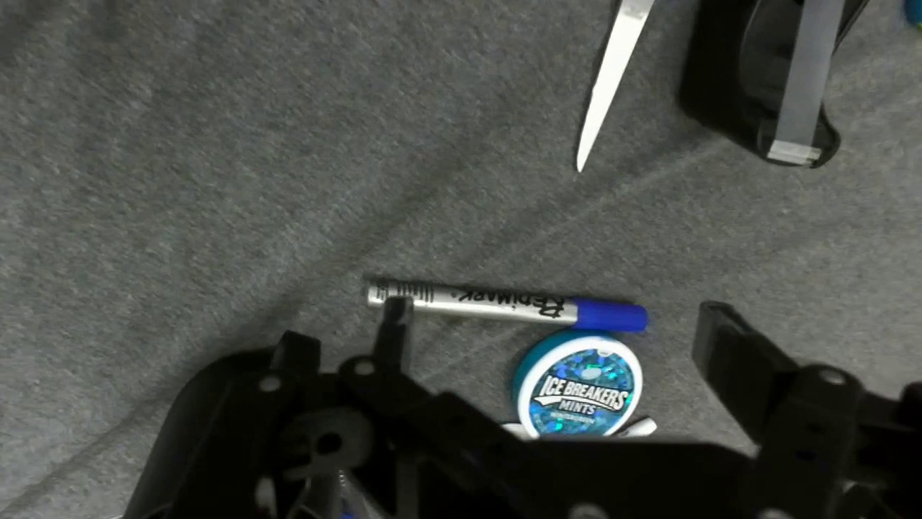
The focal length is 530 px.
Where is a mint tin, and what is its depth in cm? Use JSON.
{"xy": [583, 386], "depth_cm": 30.5}
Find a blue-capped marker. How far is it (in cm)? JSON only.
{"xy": [482, 303], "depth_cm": 28.1}
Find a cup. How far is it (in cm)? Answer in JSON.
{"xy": [191, 411], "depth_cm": 23.6}
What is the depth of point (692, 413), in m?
0.363
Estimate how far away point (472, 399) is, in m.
0.317
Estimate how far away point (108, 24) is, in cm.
20.9
